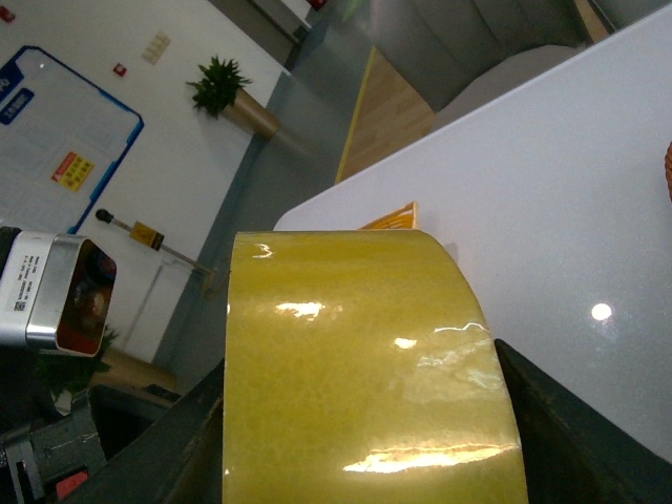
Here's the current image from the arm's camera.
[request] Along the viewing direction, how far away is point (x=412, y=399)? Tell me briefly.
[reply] Point (x=412, y=399) sits 74 millimeters from the camera.
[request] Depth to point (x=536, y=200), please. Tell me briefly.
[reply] The z-distance from the camera to point (x=536, y=200) is 476 millimeters.
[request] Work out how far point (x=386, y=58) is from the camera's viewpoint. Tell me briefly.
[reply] The distance between the lens and point (x=386, y=58) is 1165 millimeters.
